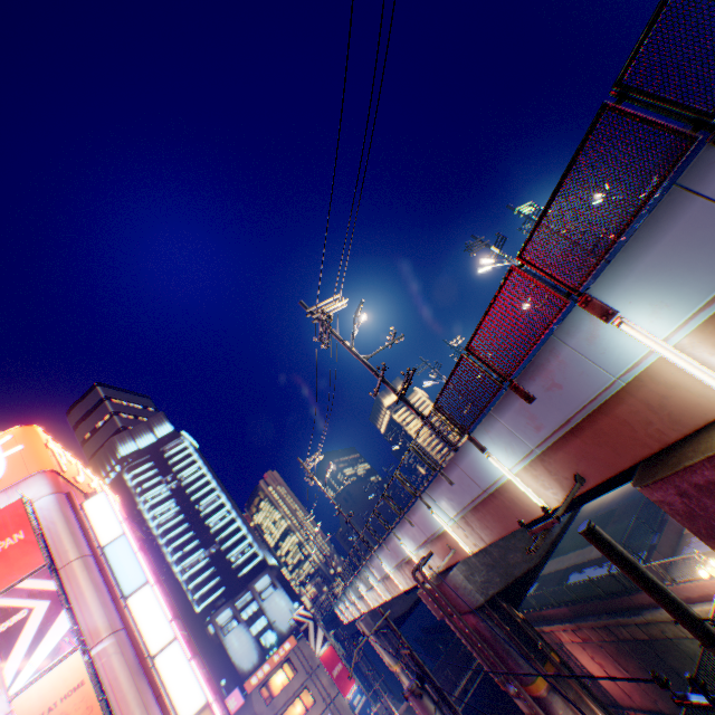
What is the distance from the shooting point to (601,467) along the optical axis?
7211mm

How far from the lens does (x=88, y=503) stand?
22.9 metres

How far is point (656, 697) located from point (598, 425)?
27.4 m

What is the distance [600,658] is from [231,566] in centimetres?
6010

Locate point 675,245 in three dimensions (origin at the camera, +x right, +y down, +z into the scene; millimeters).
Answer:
(4240, -1498, 4770)

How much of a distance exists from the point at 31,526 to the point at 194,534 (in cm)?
5576

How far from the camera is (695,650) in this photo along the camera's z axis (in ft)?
58.3

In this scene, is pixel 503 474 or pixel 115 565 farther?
pixel 115 565

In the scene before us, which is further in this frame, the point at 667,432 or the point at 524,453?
the point at 524,453

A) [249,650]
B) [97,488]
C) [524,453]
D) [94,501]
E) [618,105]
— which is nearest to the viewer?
[618,105]

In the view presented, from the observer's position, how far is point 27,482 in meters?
21.7

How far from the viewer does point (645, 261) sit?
5.09m

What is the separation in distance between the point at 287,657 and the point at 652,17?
49.8 m

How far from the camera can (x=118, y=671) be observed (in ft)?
56.1

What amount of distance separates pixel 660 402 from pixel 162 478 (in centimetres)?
8473

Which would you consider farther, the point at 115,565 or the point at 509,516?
the point at 115,565

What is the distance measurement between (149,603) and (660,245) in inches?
1060

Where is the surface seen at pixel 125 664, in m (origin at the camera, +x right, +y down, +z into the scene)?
(-11.28, 14.92, 17.39)

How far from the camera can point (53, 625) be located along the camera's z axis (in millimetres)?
17109

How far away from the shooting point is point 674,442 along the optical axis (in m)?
6.08

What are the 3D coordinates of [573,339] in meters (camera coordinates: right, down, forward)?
(3.86, -0.33, 6.38)

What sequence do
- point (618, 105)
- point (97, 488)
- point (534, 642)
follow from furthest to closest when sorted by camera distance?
point (97, 488) → point (534, 642) → point (618, 105)

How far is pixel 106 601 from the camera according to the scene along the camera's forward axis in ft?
62.2
